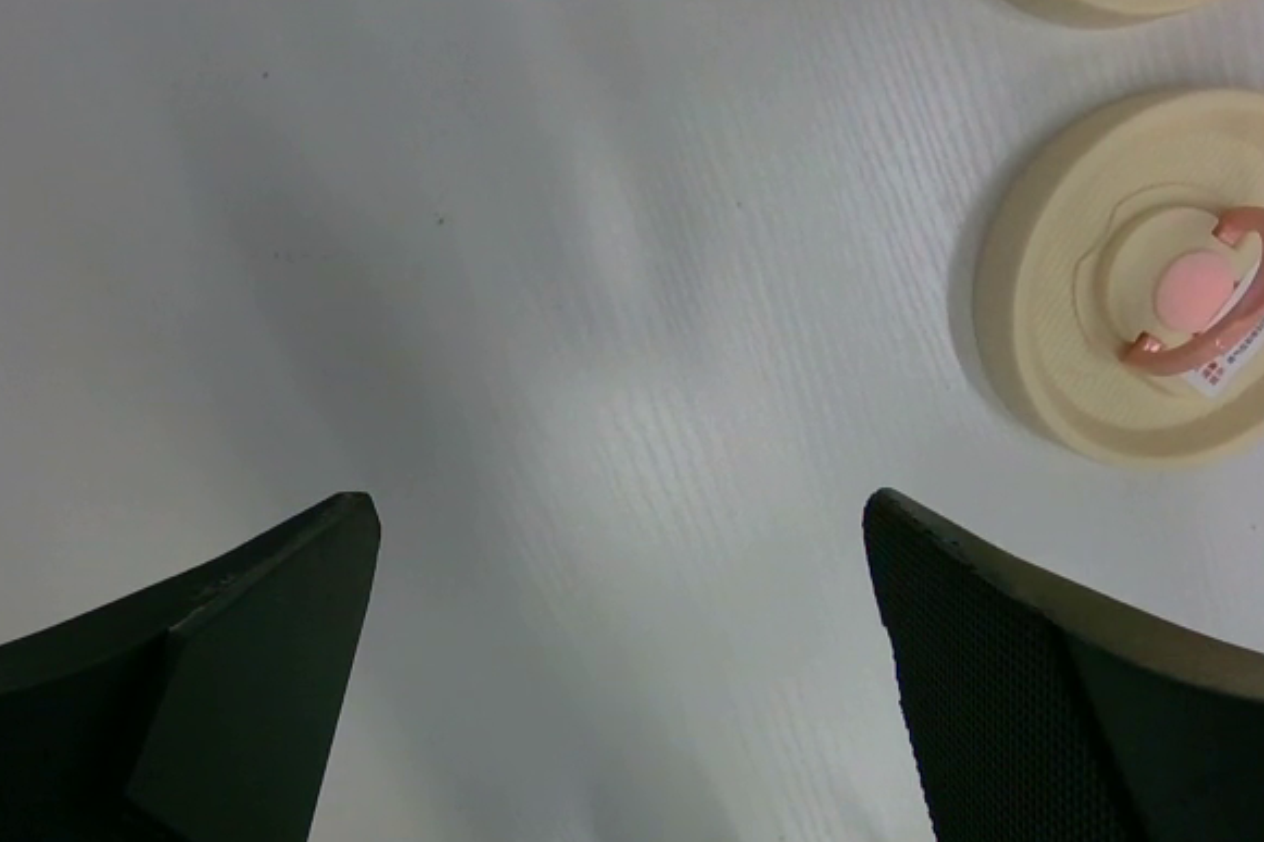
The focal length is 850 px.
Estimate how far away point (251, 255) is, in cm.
23.7
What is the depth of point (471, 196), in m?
0.24
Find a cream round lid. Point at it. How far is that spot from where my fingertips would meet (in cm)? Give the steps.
Where the fingertips would meet: pixel (612, 513), depth ~ 14.9 cm
Cream round lid: pixel (1134, 266), depth ~ 24.8 cm
Forward = object depth - fingertip depth = 24.8 - 14.9 = 9.9 cm
Right of the fingertips ~ 15.5 cm
Down from the fingertips ~ -6.0 cm
Straight-line distance = sqrt(forward**2 + right**2 + down**2) = sqrt(9.9**2 + 15.5**2 + (-6.0)**2) = 19.3 cm
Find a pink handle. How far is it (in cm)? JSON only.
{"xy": [1149, 357], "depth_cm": 25.1}
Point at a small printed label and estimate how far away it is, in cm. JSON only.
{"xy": [1217, 375], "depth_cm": 25.8}
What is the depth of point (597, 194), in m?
0.24
